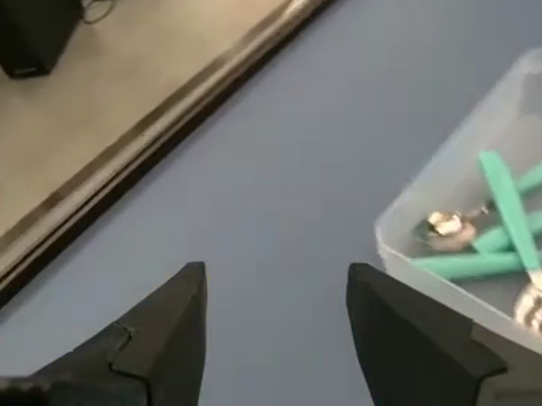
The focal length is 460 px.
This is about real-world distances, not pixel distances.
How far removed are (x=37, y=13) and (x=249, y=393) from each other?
95.13 inches

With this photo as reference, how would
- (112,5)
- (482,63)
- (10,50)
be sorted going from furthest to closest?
(112,5) > (10,50) > (482,63)

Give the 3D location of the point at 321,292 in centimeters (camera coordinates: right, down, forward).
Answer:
(4.1, 7.5, 39.3)

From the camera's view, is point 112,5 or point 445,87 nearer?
point 445,87

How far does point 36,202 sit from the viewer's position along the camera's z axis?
1.748 m

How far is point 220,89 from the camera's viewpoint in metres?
0.564

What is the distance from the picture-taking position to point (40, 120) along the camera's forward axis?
6.775 ft

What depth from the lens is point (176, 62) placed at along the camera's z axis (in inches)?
84.44

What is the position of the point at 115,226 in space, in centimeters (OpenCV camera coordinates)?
(-16.5, 2.5, 47.9)

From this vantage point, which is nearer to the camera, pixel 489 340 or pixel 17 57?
pixel 489 340

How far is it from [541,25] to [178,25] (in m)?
2.084

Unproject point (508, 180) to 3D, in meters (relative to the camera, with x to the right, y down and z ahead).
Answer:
(0.191, -0.018, 0.387)

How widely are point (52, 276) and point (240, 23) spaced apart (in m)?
2.017

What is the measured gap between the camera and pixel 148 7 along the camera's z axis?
98.93 inches

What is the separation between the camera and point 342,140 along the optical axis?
492 millimetres

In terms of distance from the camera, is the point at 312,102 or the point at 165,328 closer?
the point at 165,328

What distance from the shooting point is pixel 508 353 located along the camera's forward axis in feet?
0.218

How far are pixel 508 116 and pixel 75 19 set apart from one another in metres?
2.630

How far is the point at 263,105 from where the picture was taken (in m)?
0.551

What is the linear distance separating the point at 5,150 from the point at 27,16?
673mm

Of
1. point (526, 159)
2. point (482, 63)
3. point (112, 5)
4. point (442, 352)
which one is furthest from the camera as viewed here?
point (112, 5)

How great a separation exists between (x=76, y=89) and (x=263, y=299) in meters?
2.092

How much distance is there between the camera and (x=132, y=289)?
42.8 cm
